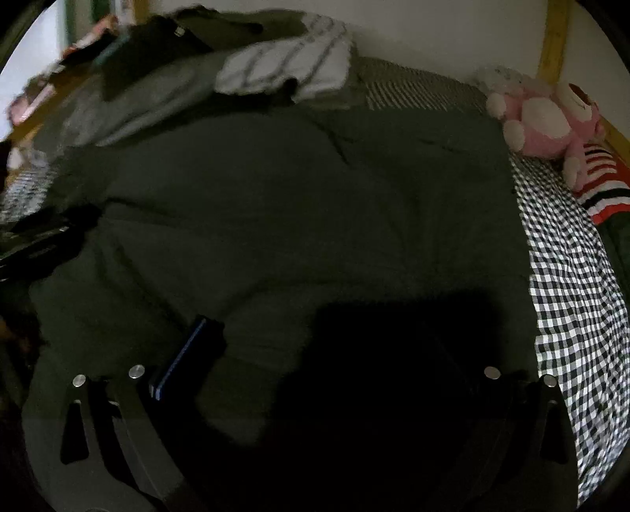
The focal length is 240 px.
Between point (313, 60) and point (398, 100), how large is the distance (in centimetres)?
20.3

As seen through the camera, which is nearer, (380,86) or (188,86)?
(188,86)

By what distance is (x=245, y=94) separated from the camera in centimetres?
27.3

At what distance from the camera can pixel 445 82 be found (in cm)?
57.2

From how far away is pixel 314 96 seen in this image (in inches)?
11.33

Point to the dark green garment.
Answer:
(295,205)

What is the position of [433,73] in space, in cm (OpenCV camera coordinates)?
(46.7, -71.3, 66.0)

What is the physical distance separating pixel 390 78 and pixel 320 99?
1.270ft

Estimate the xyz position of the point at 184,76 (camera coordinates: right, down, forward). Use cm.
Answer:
(-20.8, -28.9, 27.0)

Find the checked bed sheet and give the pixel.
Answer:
(571, 276)

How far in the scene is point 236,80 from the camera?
0.27m

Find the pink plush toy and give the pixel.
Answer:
(547, 126)

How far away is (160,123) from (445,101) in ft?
1.88

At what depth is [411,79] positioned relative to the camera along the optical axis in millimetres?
526

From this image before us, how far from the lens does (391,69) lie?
59.2 centimetres

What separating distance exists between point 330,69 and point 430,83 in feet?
1.56

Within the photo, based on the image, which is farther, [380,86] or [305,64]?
[380,86]

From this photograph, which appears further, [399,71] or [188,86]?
[399,71]

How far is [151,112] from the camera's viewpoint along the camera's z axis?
27.5 cm

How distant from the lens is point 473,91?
0.54 m
